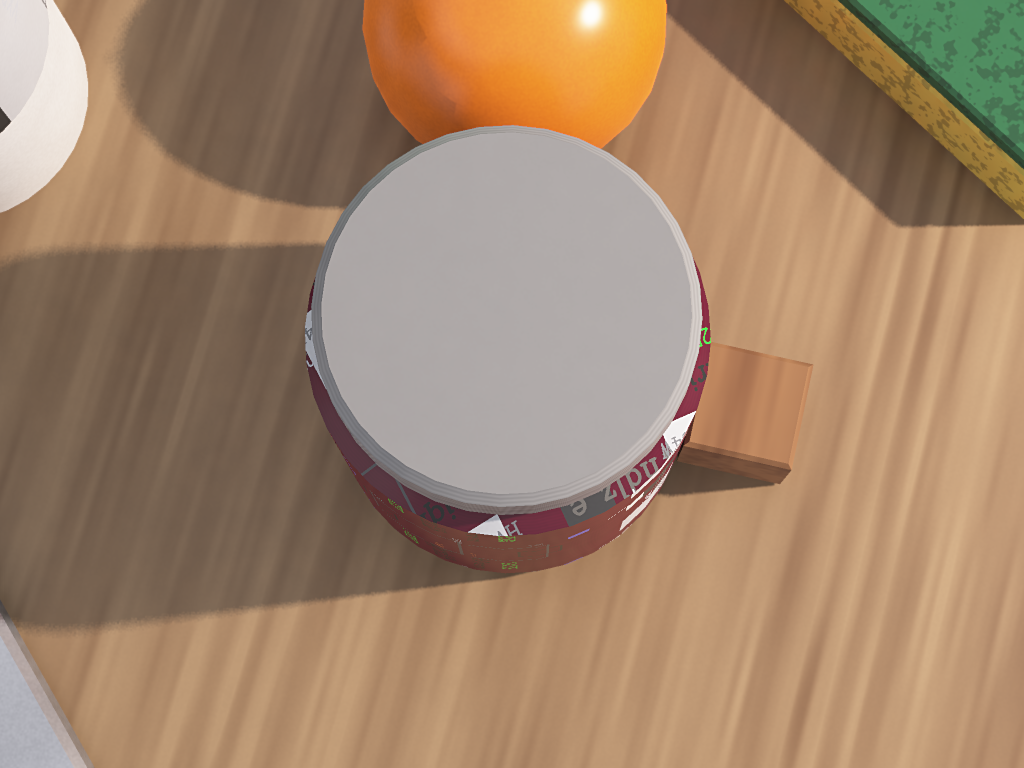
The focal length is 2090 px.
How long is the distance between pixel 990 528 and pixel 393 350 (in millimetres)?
159

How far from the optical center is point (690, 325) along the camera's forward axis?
1.221ft

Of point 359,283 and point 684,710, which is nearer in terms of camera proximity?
point 359,283

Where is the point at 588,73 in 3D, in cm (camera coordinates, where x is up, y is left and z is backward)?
(6.3, -1.6, -42.7)

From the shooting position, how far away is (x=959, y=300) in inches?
18.50

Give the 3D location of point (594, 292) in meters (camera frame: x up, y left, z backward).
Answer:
(0.016, -0.015, -0.373)

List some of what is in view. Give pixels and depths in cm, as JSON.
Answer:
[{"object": "block", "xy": [748, 414], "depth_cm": 44.2}]

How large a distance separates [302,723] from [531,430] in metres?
0.118

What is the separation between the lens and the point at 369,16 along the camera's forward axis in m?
0.439

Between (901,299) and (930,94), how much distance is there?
0.152 ft

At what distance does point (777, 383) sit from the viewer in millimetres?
443

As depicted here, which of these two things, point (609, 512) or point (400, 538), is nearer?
point (609, 512)

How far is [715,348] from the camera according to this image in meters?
0.445

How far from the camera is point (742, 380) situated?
44.3cm

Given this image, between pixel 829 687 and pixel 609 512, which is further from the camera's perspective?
pixel 829 687

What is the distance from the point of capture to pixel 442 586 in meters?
0.459

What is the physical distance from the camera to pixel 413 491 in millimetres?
384

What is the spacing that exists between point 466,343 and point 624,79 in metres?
0.089
